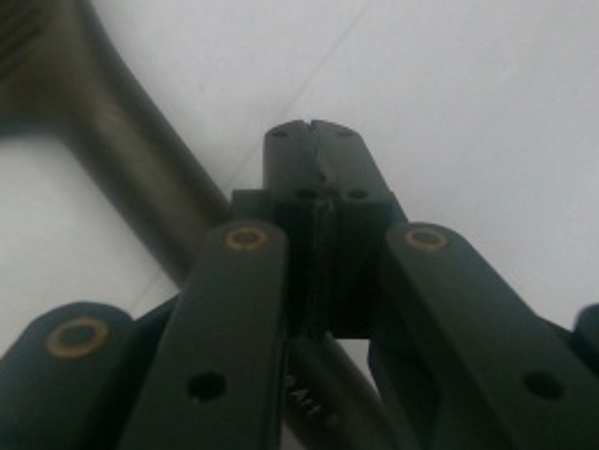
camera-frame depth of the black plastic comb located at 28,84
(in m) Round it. approx. 0.09 metres
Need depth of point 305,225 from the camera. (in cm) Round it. approx. 8 centimetres
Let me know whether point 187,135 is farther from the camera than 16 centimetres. no
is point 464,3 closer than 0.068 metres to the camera no
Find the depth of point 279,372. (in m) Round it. approx. 0.07 metres
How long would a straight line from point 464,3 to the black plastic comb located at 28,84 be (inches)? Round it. approx. 4 inches
